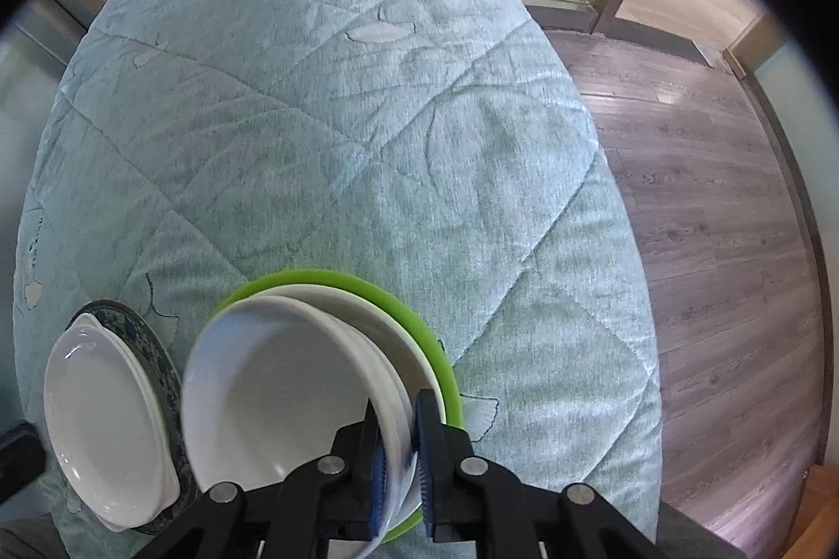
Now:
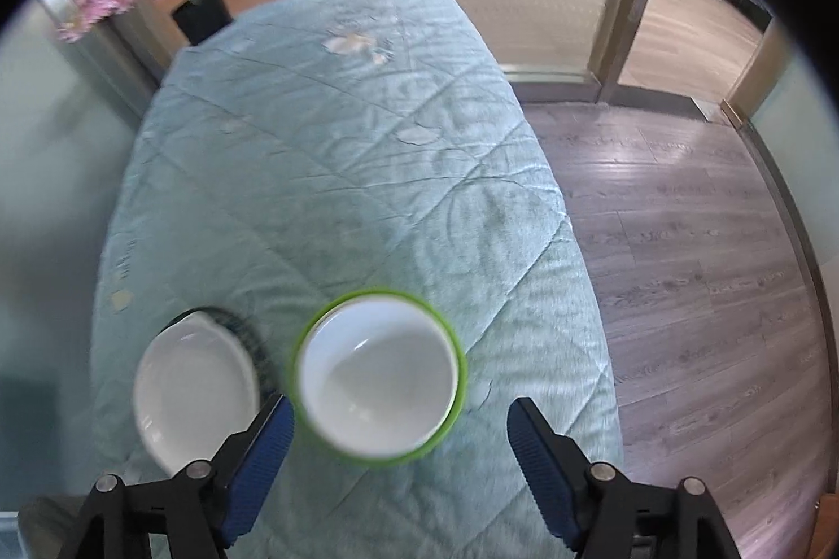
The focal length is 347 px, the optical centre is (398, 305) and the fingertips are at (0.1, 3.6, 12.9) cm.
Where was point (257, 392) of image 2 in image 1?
[160, 419]
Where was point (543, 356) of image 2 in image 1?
[577, 359]
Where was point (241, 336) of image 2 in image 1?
[139, 340]
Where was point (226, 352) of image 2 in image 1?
[122, 365]
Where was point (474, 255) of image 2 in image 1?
[469, 198]
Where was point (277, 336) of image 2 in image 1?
[184, 336]
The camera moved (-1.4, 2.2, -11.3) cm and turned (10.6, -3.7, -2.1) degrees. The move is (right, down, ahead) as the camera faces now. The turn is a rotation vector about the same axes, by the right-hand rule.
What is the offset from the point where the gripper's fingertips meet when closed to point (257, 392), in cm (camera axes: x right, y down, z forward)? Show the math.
Match in image 1: (160, 419)
Lens distortion: too large to triangulate
Depth by eye ≈ 27.3 cm
Right of the camera ≈ -12.1 cm
Down from the camera ≈ 7.4 cm
Offset = (right, down, depth) - fingertips = (-12.1, 7.4, 27.3) - (0.1, 3.6, 12.9) = (-12.2, 3.8, 14.4) cm
Between the fingers? no
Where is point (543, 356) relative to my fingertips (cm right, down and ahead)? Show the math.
Match in image 1: (577, 359)
Lens distortion: large, but it has little effect on this depth
With the camera's turn undone = (577, 359) rotated by (-10.6, 3.7, 2.1) degrees = (613, 439)
Shift in y = 439 - 356 = 83 px
Pixels from centre = 439 - 305 = 134 px
Depth = (focal length * move down - pixels from centre * move ahead) / shift = (347 * 2.2 - 134 * (-11.3)) / 83 = (763.4 - (-1514.2)) / 83 = 2277.6 / 83 = 27.4 cm
Right of the camera ≈ 12.2 cm
Down from the camera ≈ 4.2 cm
Offset = (right, down, depth) - fingertips = (12.2, 4.2, 27.4) - (0.1, 3.6, 12.9) = (12.1, 0.6, 14.5) cm
Between the fingers? no
